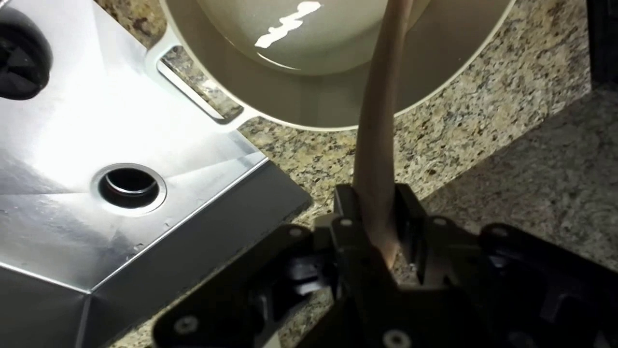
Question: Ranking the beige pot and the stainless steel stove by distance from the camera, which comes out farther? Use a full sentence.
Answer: When the beige pot and the stainless steel stove are compared by camera distance, the farther is the stainless steel stove.

